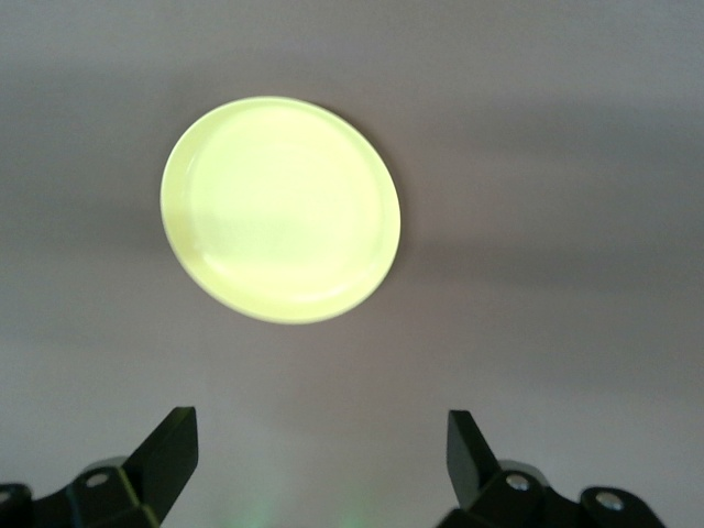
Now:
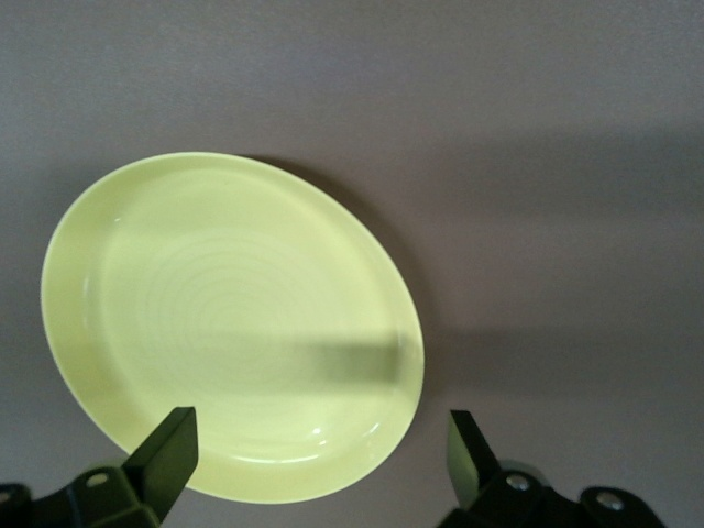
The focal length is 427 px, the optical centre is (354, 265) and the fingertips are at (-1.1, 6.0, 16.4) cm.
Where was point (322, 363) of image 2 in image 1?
[329, 245]
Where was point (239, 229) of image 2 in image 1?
[297, 146]
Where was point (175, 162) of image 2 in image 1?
[268, 102]
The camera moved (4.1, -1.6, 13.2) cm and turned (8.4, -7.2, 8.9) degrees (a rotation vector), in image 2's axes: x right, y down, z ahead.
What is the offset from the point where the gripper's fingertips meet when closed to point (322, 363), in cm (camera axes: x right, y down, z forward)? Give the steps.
Same point in image 1: (329, 245)
Lens distortion: small
Corrected for the turn = (329, 245) rotated by (-8.4, 7.2, -8.9) degrees = (385, 308)
Parallax in x = 385 - 322 = 63 px
Pixels from centre = 385 - 354 = 31 px
Depth = (focal length × move right - pixels from centre × move ahead) / parallax = (427 × 4.1 - 31 × 13.2) / 63 = (1750.7 - 409.2) / 63 = 1341.5 / 63 = 21.3 cm
Right of the camera = (x - centre x) × depth / focal length = (322 - 354) × 21.3 / 427 = -1.6 cm
Down from the camera = (y - centre y) × depth / focal length = (363 - 265) × 21.3 / 427 = 4.9 cm
Offset = (right, down, depth) - fingertips = (-1.6, 4.9, 21.3) - (-1.1, 6.0, 16.4) = (-0.5, -1.1, 4.9) cm
If I closed now, would that point be between the fingertips? no
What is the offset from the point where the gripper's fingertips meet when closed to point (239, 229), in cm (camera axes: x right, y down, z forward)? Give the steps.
Same point in image 1: (297, 146)
Lens distortion: small
Corrected for the turn = (297, 146) rotated by (-8.4, 7.2, -8.9) degrees = (339, 218)
Parallax in x = 339 - 239 = 100 px
Pixels from centre = 339 - 354 = -15 px
Depth = (focal length × move right - pixels from centre × move ahead) / parallax = (427 × 4.1 - (-15) × 13.2) / 100 = (1750.7 - (-198)) / 100 = 1948.7 / 100 = 19.5 cm
Right of the camera = (x - centre x) × depth / focal length = (239 - 354) × 19.5 / 427 = -5.3 cm
Down from the camera = (y - centre y) × depth / focal length = (229 - 265) × 19.5 / 427 = -1.6 cm
Offset = (right, down, depth) - fingertips = (-5.3, -1.6, 19.5) - (-1.1, 6.0, 16.4) = (-4.2, -7.6, 3.1) cm
If I closed now, would that point be between the fingertips? no
